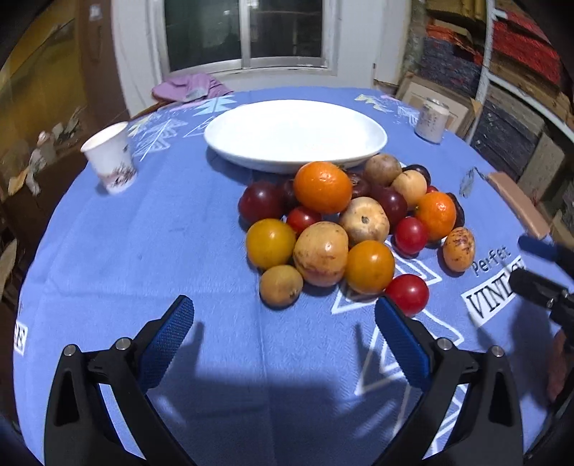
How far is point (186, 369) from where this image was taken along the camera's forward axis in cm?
11.5

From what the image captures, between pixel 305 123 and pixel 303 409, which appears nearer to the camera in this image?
pixel 303 409

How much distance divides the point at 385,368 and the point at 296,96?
57.1 cm

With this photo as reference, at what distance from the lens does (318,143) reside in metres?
0.296

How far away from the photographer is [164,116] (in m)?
0.442

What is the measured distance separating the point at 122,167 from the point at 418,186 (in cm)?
35.6

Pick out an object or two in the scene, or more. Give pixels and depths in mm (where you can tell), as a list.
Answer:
- purple cloth (187, 88): 845 mm
- empty white oval dish (294, 134): 318 mm
- glass jar (432, 119)
- round table (143, 251): 178 mm
- paper cup (109, 157): 202 mm

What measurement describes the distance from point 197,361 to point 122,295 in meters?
0.091

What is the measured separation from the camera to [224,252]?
0.590 feet

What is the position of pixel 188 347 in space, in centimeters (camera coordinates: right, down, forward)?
(-6.5, 7.5, 12.6)

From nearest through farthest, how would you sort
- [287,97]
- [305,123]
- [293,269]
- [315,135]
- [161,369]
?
[161,369]
[293,269]
[315,135]
[305,123]
[287,97]

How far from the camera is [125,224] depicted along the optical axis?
200 millimetres

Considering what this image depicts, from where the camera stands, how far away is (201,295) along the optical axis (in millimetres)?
153

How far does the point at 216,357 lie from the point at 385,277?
0.123m

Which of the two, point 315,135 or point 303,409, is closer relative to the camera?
point 303,409

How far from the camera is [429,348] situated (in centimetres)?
6.1

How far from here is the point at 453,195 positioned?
0.193 meters

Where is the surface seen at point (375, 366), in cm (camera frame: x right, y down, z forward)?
(6.0, 8.5, 11.7)
